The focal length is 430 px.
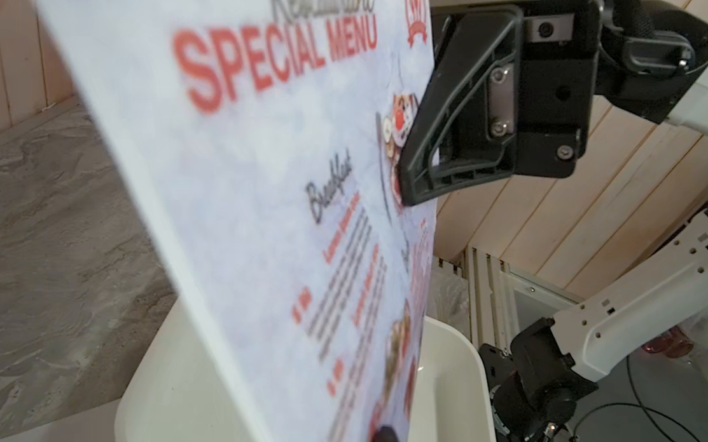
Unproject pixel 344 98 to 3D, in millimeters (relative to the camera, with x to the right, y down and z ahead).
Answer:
(-2, -23, 86)

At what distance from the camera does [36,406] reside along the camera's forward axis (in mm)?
388

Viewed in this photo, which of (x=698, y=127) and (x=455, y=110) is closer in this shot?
(x=455, y=110)

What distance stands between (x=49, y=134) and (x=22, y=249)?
209mm

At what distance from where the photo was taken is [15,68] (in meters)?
0.580

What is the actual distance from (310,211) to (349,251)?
1.6cm

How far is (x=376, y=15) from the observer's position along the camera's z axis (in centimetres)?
10.4

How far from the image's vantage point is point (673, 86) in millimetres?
246

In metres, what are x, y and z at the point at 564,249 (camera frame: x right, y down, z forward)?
(0.375, 0.047, 0.753)

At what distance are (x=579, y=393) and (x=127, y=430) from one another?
0.444 metres

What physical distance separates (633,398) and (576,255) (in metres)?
0.225

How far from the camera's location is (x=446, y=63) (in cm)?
15.3

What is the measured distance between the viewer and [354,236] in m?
0.086

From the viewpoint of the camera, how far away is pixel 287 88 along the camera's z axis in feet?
0.209

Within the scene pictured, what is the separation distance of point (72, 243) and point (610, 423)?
29.42 inches

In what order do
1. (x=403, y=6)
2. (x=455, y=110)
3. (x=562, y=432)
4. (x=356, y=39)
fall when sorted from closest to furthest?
(x=356, y=39) → (x=403, y=6) → (x=455, y=110) → (x=562, y=432)

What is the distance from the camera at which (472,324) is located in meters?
0.652

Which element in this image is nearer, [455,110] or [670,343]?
[455,110]

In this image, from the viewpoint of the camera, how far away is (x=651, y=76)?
0.783ft

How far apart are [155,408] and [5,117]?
0.477 m

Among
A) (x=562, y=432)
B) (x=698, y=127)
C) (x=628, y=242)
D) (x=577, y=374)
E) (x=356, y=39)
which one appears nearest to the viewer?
(x=356, y=39)

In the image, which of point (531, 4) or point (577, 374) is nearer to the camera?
point (531, 4)

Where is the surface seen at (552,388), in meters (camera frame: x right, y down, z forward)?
(0.220, 0.174, 0.474)
